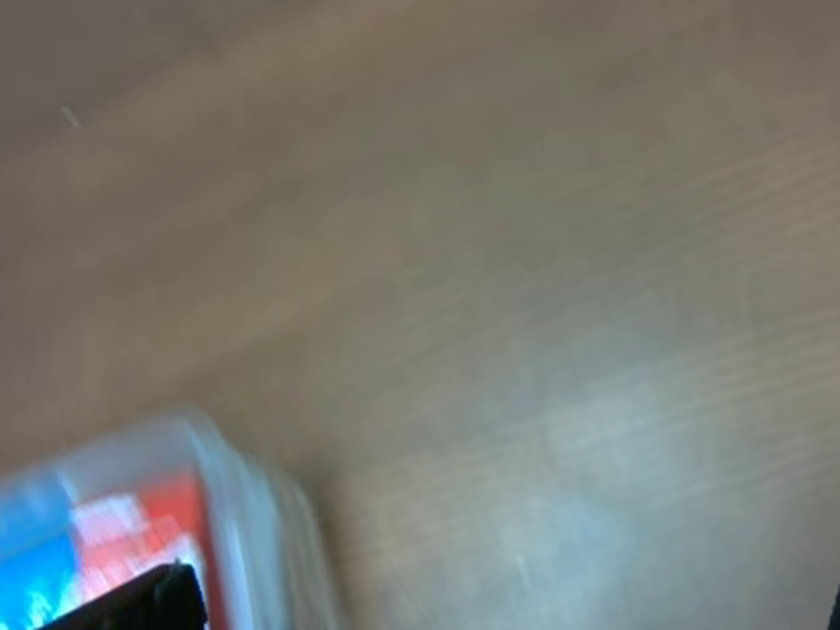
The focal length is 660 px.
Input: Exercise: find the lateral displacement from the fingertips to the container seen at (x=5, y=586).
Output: Left by 27.5 cm
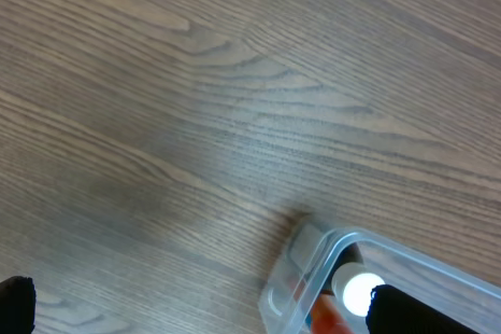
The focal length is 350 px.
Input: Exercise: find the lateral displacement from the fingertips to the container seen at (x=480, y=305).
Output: Right by 28.7 cm
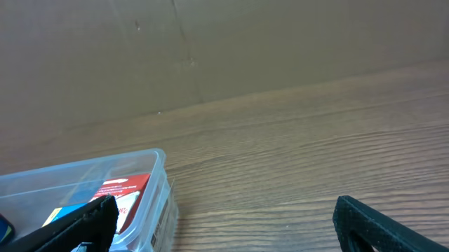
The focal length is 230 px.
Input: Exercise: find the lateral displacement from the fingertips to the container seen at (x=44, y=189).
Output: Left by 25.7 cm
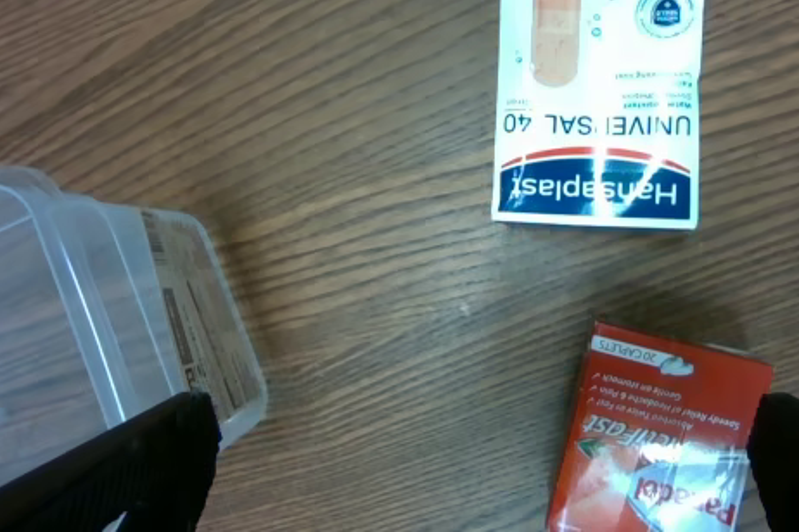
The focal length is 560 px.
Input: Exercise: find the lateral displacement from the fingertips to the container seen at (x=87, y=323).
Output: Left by 12.6 cm
